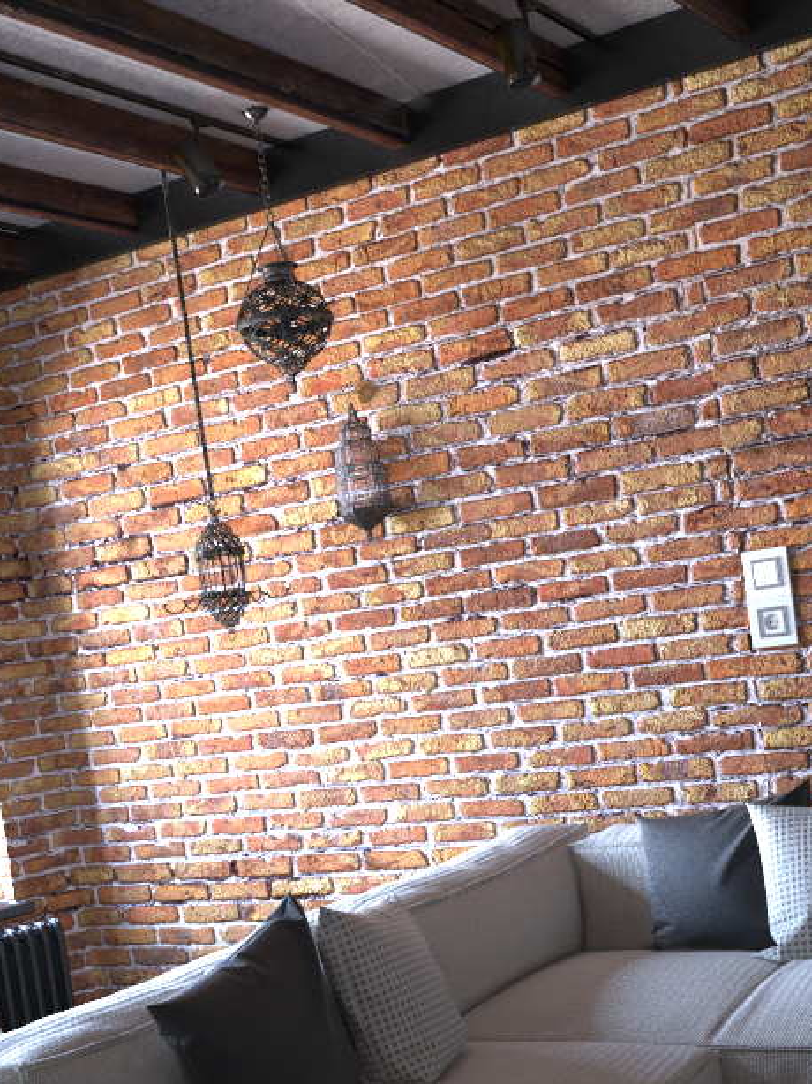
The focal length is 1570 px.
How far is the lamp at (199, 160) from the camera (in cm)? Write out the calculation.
Edge pixels: (182, 139), (208, 196)
Actual size ≈ 17.1 cm
Size in pixels = sqrt((208 - 182)^2 + (196 - 139)^2) = 63 px
Distance = focal length * actual size / size in pixels = 1570 * 17.1 / 63 = 426.1 cm
